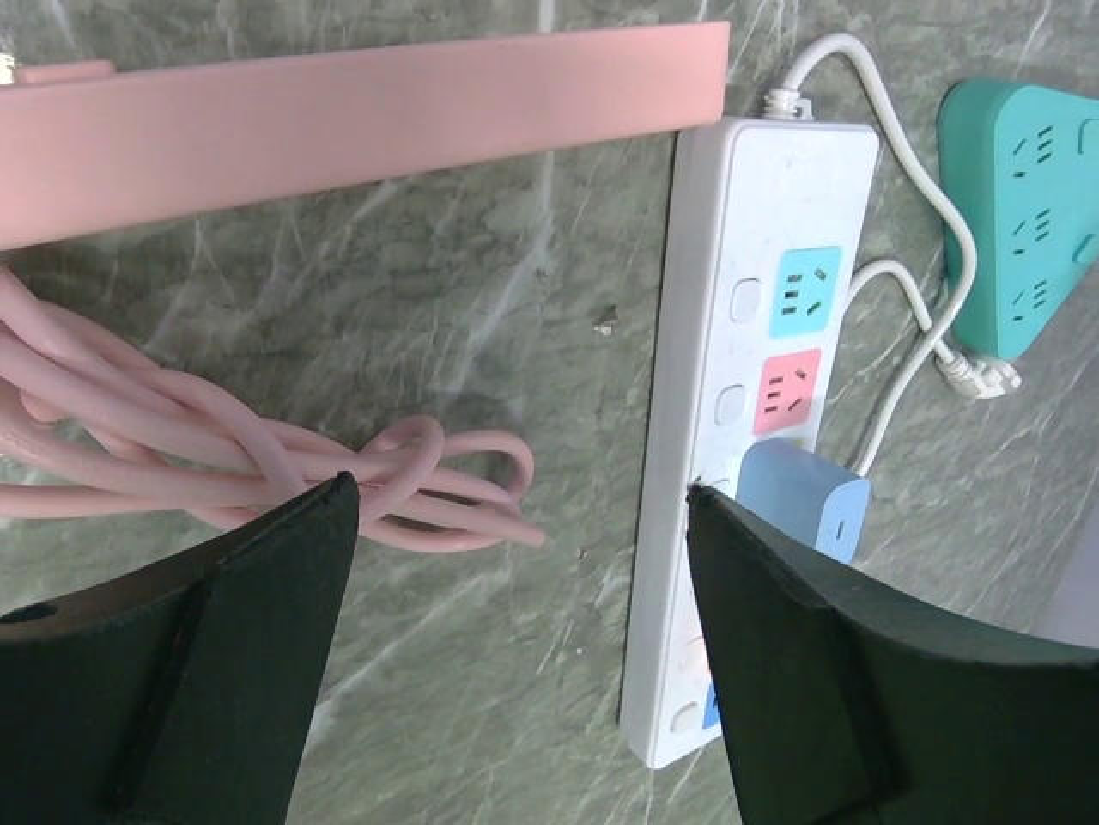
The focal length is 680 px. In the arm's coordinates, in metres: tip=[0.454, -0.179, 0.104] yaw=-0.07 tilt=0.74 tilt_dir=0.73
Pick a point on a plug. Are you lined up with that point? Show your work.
Plug: pixel (802, 494)
Where the gripper would land if it went straight down: (386, 384)
Error right in the image: about 0.139 m
Error up in the image: about -0.049 m
Image right, in the arm's axes = (cos(yaw), sin(yaw)) = (cos(-0.07), sin(-0.07)) = (0.998, -0.070)
Image up, in the arm's axes = (-sin(yaw), cos(yaw)) = (0.070, 0.998)
Move = error right * image right + error up * image up = 0.139 * (0.998, -0.070) + (-0.049) * (0.070, 0.998) = (0.135, -0.059) m
Target = tip + move = (0.454, -0.179) + (0.135, -0.059) = (0.589, -0.238) m
Distance to move = sqrt(0.135^2 + (-0.059)^2) = 0.147 m
Lined up (within 0.02 m)? 0.147 >= 0.02, so no
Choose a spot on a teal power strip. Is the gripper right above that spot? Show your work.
Teal power strip: pixel (1017, 141)
Where the gripper would land if it went straight down: (386, 384)
Error right in the image: about 0.280 m
Error up in the image: about 0.078 m
Image right, in the arm's axes = (cos(yaw), sin(yaw)) = (cos(-0.07), sin(-0.07)) = (0.998, -0.070)
Image up, in the arm's axes = (-sin(yaw), cos(yaw)) = (0.070, 0.998)
Move = error right * image right + error up * image up = 0.280 * (0.998, -0.070) + 0.078 * (0.070, 0.998) = (0.285, 0.058) m
Target = tip + move = (0.454, -0.179) + (0.285, 0.058) = (0.739, -0.121) m
Distance to move = sqrt(0.285^2 + 0.058^2) = 0.291 m
Lined up (within 0.02 m)? 0.291 >= 0.02, so no
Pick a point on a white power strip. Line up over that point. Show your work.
White power strip: pixel (768, 193)
Where the gripper would land if it went straight down: (386, 384)
Error right in the image: about 0.129 m
Error up in the image: about 0.058 m
Image right, in the arm's axes = (cos(yaw), sin(yaw)) = (cos(-0.07), sin(-0.07)) = (0.998, -0.070)
Image up, in the arm's axes = (-sin(yaw), cos(yaw)) = (0.070, 0.998)
Move = error right * image right + error up * image up = 0.129 * (0.998, -0.070) + 0.058 * (0.070, 0.998) = (0.133, 0.049) m
Target = tip + move = (0.454, -0.179) + (0.133, 0.049) = (0.587, -0.130) m
Distance to move = sqrt(0.133^2 + 0.049^2) = 0.142 m
Lined up before moving (within 0.02 m)? 0.142 >= 0.02, so no
